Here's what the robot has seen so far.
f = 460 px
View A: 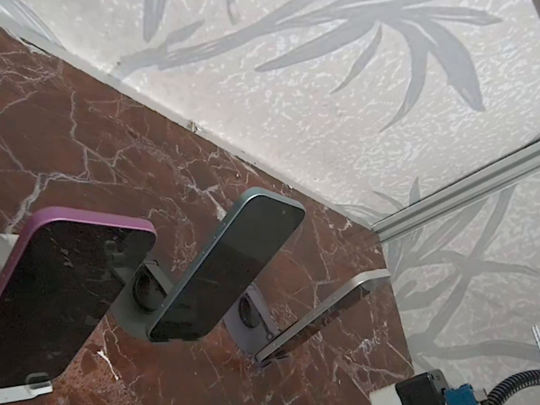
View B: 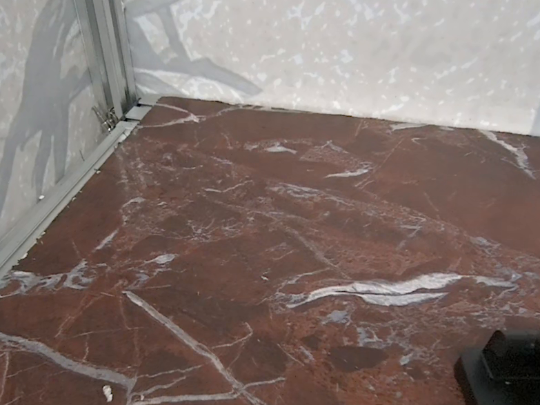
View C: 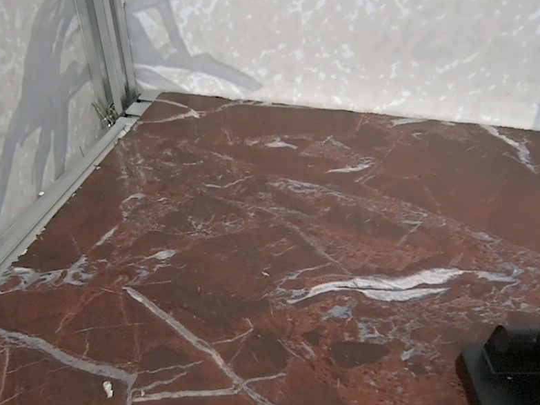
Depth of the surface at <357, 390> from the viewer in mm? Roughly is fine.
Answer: about 210 mm
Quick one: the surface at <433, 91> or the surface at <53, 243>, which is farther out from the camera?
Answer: the surface at <433, 91>
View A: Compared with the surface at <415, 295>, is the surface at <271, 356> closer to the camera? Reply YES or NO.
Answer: YES
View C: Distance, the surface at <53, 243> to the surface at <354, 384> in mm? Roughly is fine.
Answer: about 198 mm
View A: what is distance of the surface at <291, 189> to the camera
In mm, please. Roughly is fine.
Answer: about 727 mm
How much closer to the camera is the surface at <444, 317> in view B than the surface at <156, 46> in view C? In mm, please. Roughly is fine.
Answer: 222 mm
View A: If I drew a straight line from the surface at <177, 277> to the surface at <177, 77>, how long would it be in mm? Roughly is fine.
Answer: about 236 mm
